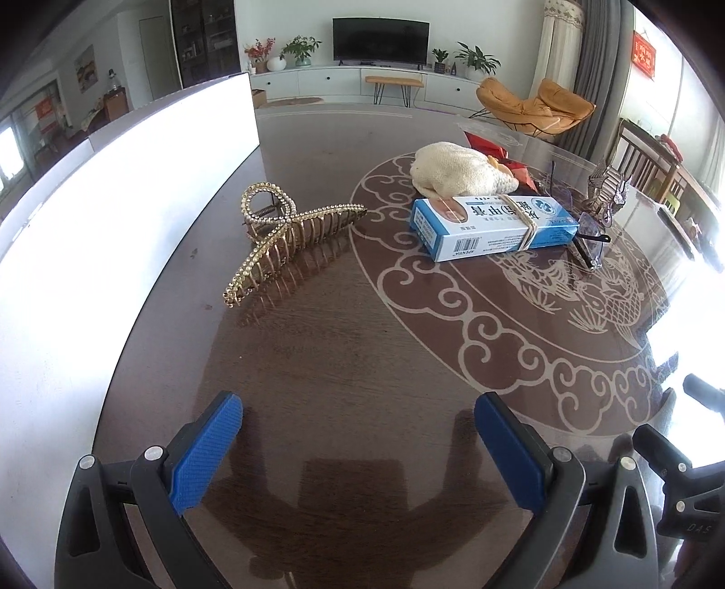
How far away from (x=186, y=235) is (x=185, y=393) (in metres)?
0.131

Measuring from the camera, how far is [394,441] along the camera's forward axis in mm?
107

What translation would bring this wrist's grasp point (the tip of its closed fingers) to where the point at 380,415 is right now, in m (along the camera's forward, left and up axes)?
(-0.017, -0.011, -0.008)

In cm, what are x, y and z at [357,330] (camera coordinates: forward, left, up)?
(13.7, -0.1, -0.8)

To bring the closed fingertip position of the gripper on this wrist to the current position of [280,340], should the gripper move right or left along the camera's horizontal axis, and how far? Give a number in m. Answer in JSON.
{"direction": "left", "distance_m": 0.037}

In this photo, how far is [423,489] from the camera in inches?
3.74

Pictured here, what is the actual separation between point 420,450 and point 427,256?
0.372 ft

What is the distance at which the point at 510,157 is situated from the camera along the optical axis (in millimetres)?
284

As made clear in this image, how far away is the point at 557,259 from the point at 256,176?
0.895 ft

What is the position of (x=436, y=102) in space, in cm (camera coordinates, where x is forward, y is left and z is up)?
(192.3, -74.4, 194.0)

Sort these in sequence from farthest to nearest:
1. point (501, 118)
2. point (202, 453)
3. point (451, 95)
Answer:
point (451, 95), point (501, 118), point (202, 453)

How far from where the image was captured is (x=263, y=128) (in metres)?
0.324

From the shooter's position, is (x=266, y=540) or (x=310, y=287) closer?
(x=266, y=540)

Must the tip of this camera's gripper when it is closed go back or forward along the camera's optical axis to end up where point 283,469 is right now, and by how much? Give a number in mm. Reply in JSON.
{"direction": "back", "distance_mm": 31}

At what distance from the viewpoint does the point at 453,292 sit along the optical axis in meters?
0.151

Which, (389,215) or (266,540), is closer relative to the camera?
(266,540)

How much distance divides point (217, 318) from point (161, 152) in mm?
125

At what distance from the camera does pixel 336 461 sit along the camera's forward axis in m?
0.103

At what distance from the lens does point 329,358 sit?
0.129m

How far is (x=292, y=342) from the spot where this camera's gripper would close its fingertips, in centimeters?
3.7

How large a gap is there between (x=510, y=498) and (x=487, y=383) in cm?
5.7

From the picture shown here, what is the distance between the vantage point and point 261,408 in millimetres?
114

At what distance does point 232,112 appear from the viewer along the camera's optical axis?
0.204 metres

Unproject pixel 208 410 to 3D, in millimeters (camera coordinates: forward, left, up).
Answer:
(89, 54, -35)

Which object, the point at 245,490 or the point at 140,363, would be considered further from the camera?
the point at 140,363

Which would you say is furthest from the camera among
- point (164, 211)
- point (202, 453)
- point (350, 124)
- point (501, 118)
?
point (501, 118)

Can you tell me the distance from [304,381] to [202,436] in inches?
2.17
